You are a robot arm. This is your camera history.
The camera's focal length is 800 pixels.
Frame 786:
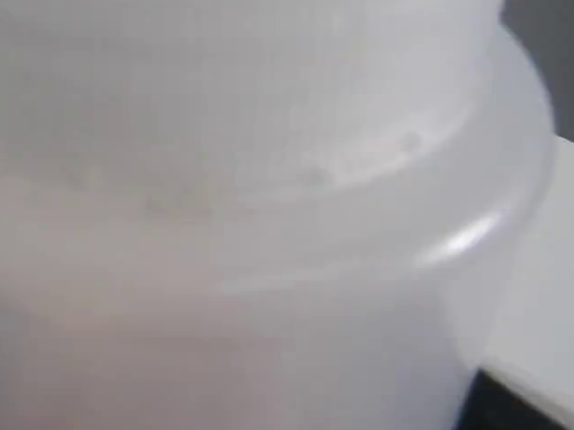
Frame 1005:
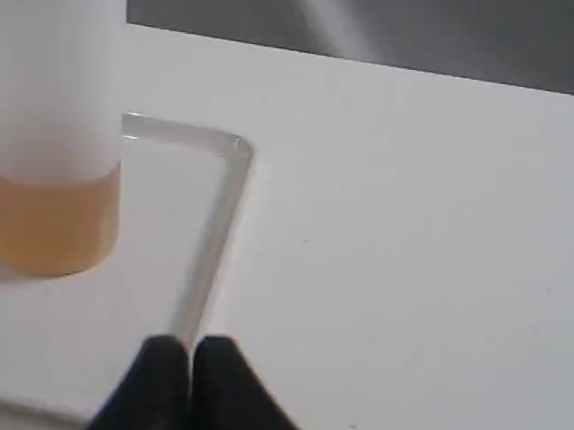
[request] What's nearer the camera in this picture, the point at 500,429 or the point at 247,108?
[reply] point at 500,429
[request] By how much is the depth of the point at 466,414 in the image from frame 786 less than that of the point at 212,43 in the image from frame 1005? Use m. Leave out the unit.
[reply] 0.581
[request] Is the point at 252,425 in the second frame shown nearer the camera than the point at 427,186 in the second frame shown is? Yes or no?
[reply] yes
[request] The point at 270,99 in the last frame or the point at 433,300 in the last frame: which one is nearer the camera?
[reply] point at 433,300 in the last frame
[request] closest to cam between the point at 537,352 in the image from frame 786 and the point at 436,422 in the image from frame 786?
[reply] point at 436,422 in the image from frame 786
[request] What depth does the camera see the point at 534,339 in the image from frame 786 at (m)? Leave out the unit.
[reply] 0.312
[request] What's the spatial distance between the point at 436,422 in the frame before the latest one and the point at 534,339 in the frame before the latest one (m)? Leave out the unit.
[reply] 0.218
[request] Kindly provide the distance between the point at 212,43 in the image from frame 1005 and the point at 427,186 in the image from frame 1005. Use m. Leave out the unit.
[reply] 0.244
